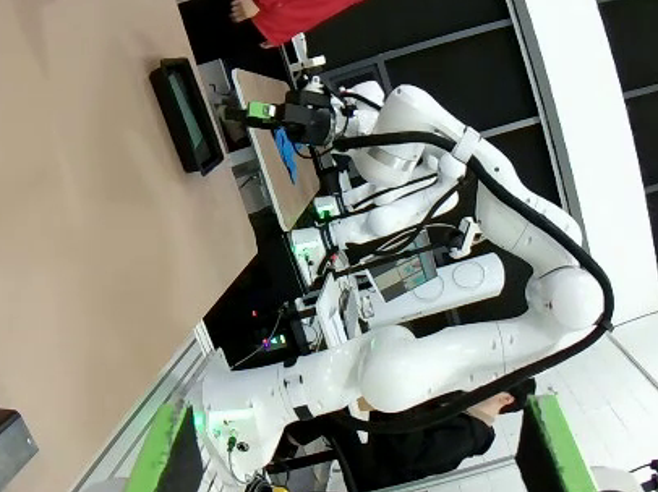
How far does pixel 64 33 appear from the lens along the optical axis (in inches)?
23.48

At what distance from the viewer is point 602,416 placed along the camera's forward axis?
11.880ft

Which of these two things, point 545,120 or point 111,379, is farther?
point 545,120

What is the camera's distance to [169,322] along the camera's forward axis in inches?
26.66

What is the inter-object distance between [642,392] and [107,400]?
4082mm

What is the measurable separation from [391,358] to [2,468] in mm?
715

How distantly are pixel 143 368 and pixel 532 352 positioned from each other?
61.5 cm

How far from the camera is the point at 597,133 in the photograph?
171.66 inches

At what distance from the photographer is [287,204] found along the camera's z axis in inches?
84.83

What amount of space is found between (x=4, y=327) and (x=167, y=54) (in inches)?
26.28

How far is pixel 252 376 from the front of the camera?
1030 millimetres

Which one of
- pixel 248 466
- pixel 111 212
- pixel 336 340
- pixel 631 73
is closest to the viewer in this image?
pixel 111 212

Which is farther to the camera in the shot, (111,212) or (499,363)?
(499,363)

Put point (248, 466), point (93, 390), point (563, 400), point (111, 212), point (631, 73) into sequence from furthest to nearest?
1. point (631, 73)
2. point (563, 400)
3. point (248, 466)
4. point (111, 212)
5. point (93, 390)

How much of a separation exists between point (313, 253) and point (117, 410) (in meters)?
1.664

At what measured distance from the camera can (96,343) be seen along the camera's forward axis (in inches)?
20.17

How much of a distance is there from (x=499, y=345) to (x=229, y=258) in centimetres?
46.8

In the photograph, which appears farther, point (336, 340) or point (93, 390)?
point (336, 340)

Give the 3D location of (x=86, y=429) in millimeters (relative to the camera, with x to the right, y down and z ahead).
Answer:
(-206, 154, 452)

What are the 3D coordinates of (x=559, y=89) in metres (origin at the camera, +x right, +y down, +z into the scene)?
(1.822, -1.250, 4.309)

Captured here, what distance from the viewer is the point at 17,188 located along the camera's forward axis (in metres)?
0.457

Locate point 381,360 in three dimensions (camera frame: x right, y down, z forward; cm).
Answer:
(8.5, 18.6, 94.2)

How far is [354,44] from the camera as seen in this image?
4675 millimetres
